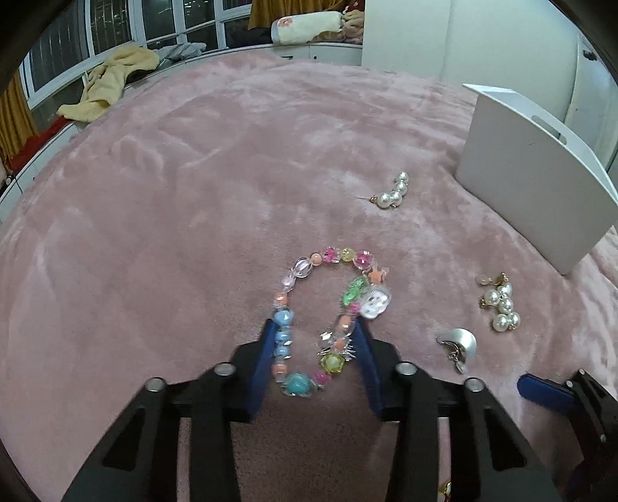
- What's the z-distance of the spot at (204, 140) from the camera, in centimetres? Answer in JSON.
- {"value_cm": 19.9}
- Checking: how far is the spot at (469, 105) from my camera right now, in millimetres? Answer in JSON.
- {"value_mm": 317}
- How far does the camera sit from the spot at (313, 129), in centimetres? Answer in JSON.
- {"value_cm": 21.9}
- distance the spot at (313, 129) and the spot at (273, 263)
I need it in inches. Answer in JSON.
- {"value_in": 6.6}
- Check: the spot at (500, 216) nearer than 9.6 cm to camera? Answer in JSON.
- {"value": false}
